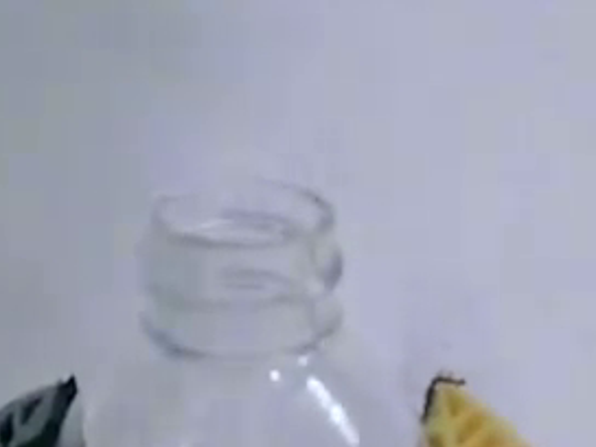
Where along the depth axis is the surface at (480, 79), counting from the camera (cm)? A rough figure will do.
27 centimetres
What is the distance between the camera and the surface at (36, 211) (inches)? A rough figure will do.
10 inches
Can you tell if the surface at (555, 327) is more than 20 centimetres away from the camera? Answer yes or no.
yes
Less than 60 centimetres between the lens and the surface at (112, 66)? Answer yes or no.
yes
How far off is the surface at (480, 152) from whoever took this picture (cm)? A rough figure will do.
26 centimetres
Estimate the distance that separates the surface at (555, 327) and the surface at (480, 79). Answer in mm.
67 millimetres
